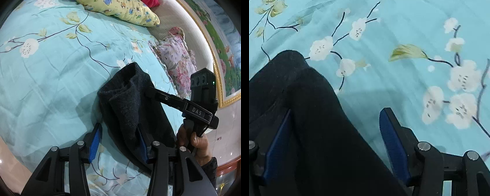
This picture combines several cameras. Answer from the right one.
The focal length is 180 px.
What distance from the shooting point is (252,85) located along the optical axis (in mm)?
127

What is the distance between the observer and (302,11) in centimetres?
18.2

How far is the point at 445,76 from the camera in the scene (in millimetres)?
124

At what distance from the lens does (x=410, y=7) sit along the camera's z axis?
5.69 inches

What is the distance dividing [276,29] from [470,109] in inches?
8.77

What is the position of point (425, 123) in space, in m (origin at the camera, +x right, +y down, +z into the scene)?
(0.040, 0.019, 0.122)

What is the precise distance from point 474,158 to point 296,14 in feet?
0.718

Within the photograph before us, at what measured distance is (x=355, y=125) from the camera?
0.455 ft

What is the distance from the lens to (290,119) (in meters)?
0.110

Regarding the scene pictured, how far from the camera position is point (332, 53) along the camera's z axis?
158mm

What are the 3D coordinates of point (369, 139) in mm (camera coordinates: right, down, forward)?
(1, 32, 133)

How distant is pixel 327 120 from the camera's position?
11.9 centimetres

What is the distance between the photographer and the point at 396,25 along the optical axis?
14.5 cm

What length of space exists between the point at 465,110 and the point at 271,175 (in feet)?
0.407

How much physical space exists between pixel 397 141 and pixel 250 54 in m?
0.213

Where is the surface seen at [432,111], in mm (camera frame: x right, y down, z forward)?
(45, 11, 122)

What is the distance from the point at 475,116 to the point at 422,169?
0.211ft

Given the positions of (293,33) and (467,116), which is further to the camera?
(293,33)

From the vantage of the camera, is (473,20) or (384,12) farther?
(384,12)

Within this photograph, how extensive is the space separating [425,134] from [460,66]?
0.182 feet

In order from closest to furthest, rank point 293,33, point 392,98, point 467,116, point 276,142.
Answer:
point 276,142 < point 467,116 < point 392,98 < point 293,33

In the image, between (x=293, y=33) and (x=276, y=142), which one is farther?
(x=293, y=33)

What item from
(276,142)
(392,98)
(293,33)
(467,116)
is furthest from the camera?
(293,33)
